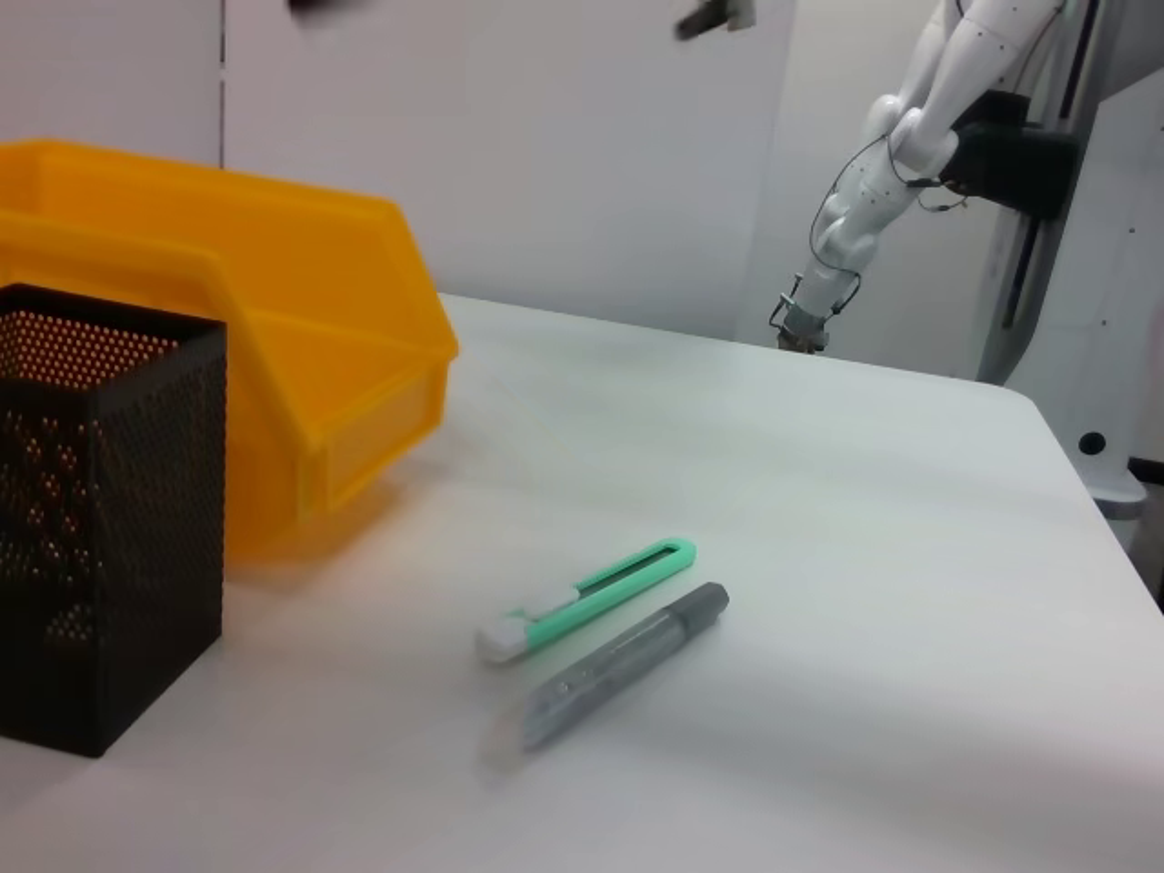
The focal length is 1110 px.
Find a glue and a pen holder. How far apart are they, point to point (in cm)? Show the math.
Glue: at (628, 662), depth ≈ 36.8 cm
Pen holder: at (91, 517), depth ≈ 28.3 cm
Difference across the image ≈ 15.0 cm
Depth difference = 36.8 - 28.3 = 8.5 cm
Distance = √(difference across the image² + depth difference²) = √(15.0² + 8.5²) = 17.2 cm
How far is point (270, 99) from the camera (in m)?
0.815
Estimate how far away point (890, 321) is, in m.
2.359
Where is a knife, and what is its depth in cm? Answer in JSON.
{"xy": [590, 597], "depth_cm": 40.2}
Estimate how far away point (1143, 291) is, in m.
1.903
